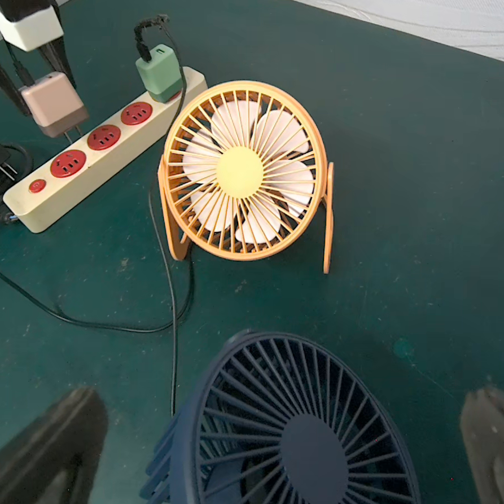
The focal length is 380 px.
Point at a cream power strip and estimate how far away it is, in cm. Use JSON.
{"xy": [74, 173], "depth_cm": 40.3}
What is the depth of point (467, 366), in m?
0.287
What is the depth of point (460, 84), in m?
0.487
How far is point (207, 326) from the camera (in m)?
0.321
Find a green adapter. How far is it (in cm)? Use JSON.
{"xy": [160, 72], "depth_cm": 43.7}
